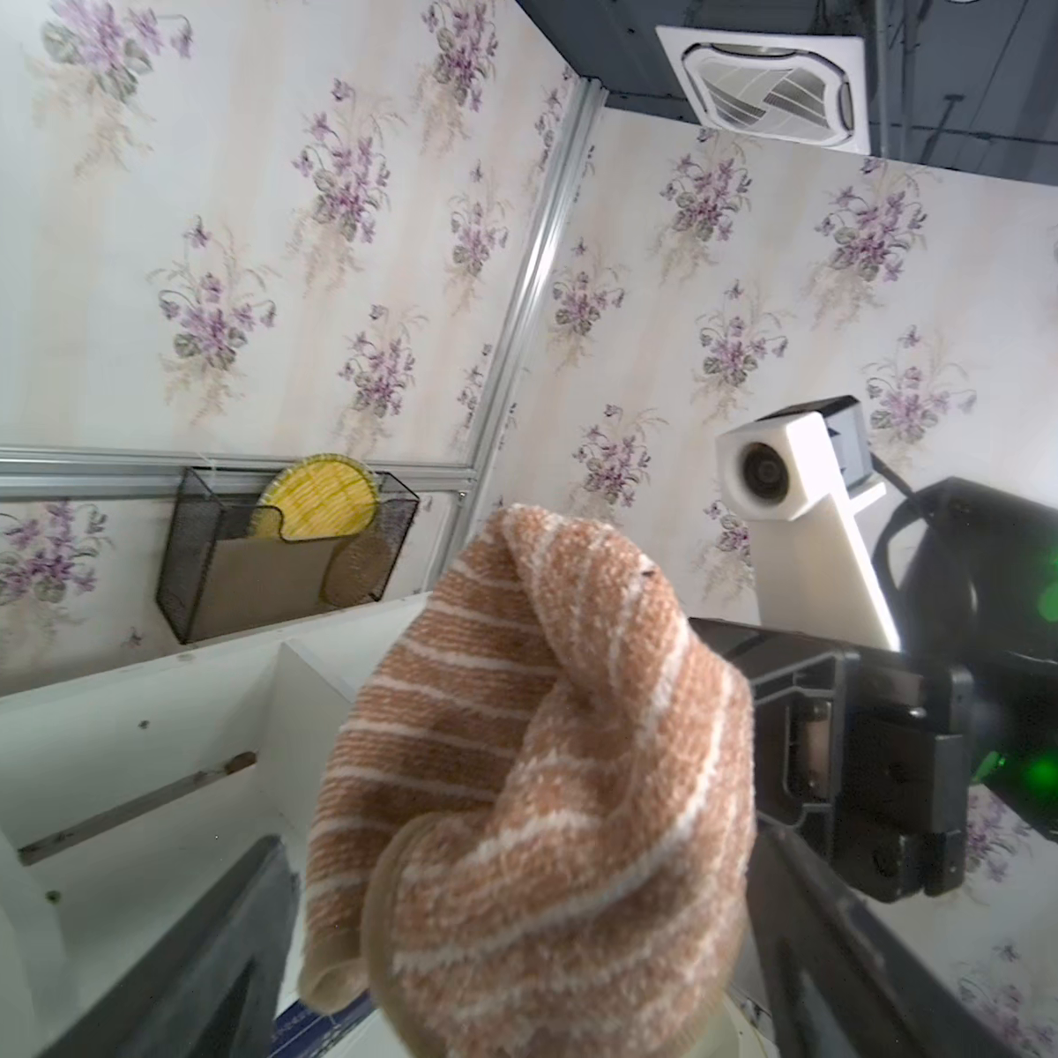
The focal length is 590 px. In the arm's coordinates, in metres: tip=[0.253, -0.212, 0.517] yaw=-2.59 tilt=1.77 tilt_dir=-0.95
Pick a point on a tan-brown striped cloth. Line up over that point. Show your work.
Tan-brown striped cloth: at (535, 828)
Going straight down, the gripper lands at: (501, 925)
Offset right in the image ≈ 0.002 m
Offset up in the image ≈ 0.009 m
Image right, in the arm's axes = (cos(yaw), sin(yaw)) = (cos(-2.59), sin(-2.59)) = (-0.852, -0.524)
Image up, in the arm's axes = (-sin(yaw), cos(yaw)) = (0.524, -0.852)
Move = offset right · image right + offset up · image up = 0.002 · (-0.852, -0.524) + 0.009 · (0.524, -0.852) = (0.003, -0.009) m
Goal = tip + move = (0.253, -0.212) + (0.003, -0.009) = (0.256, -0.221) m
Length of the move = √(0.003² + (-0.009)²) = 0.009 m
Lined up before the move (within 0.02 m)? 0.009 < 0.02, so yes
